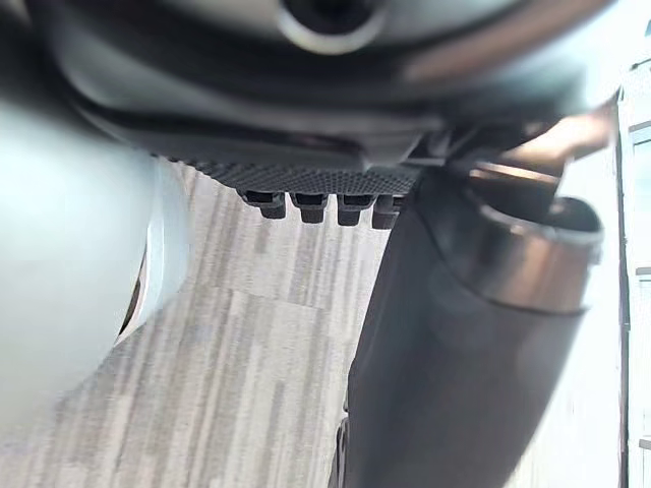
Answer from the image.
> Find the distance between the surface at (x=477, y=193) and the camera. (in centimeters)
4.8 cm.
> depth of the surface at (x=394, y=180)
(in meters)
Roughly 0.068 m from the viewpoint.
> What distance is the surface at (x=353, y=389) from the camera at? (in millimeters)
73 mm.
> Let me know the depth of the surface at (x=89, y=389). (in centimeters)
The camera is 49.9 cm from the surface at (x=89, y=389).
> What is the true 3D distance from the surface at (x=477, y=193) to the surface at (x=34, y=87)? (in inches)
About 2.8 in, straight-line.
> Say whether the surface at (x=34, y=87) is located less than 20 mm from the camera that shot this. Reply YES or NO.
NO
